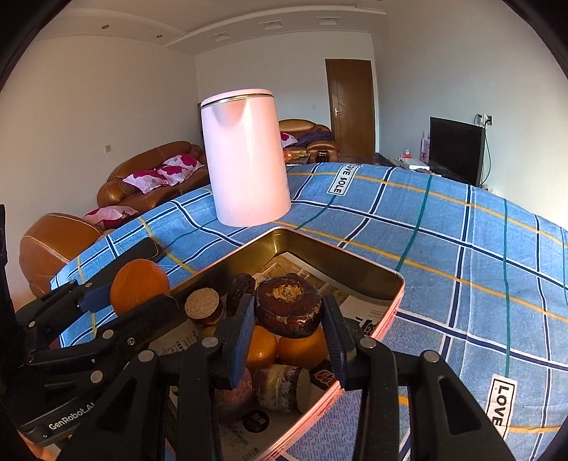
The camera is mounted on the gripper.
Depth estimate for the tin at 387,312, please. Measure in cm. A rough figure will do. 13cm
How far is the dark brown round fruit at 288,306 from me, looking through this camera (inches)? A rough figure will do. 4in
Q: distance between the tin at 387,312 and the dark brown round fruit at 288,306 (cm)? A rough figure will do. 7cm
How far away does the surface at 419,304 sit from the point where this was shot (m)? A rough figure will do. 0.18m
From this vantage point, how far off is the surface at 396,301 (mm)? 135mm
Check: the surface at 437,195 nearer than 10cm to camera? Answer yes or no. no
